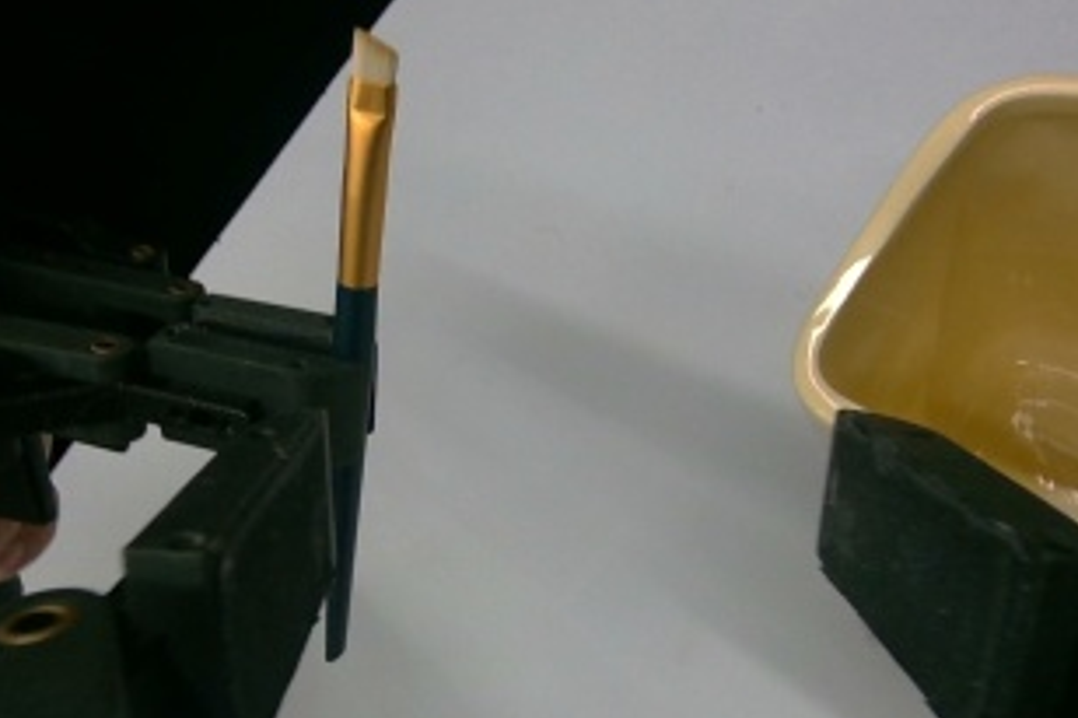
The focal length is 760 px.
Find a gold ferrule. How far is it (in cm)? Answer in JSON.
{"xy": [369, 99], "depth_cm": 11.8}
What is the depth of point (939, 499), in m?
0.074
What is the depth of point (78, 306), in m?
0.164
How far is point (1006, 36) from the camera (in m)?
0.273
